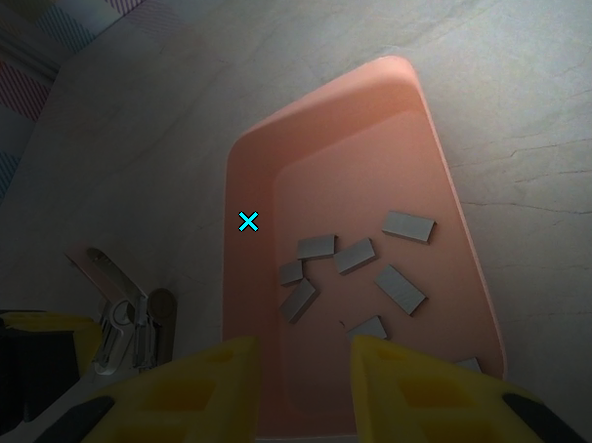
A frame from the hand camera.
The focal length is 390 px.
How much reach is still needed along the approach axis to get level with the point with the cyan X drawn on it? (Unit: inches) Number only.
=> 6.0
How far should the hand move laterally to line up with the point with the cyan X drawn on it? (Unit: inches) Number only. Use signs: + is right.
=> -1.3
